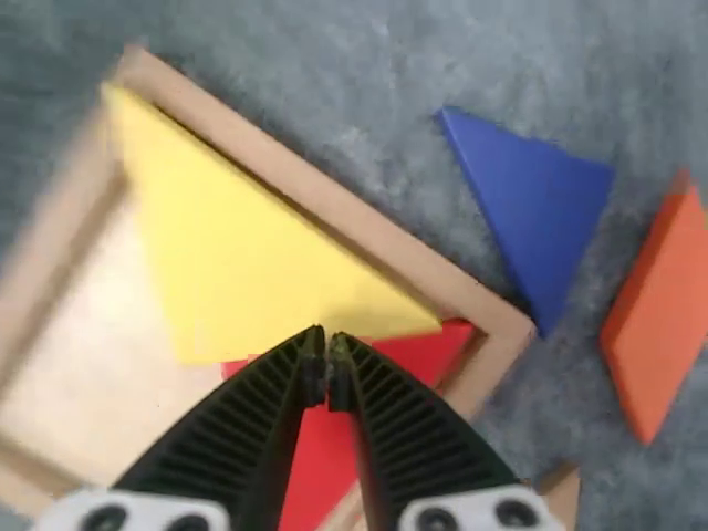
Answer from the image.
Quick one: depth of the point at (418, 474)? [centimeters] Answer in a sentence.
Relative to the camera, the point at (418, 474) sits at a depth of 8.2 centimetres.
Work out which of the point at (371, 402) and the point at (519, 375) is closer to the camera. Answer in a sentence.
When the point at (371, 402) and the point at (519, 375) are compared by distance to the camera, the closer is the point at (371, 402).
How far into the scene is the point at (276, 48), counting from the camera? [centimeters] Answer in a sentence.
As far as I can tell, the point at (276, 48) is 12.9 centimetres from the camera.
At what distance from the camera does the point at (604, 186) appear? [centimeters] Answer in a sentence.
The point at (604, 186) lies at roughly 13.0 centimetres from the camera.
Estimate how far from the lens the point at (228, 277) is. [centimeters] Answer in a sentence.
The point at (228, 277) appears at a camera distance of 13.0 centimetres.
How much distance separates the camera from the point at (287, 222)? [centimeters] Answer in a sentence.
In camera coordinates, the point at (287, 222) has a depth of 12.6 centimetres.
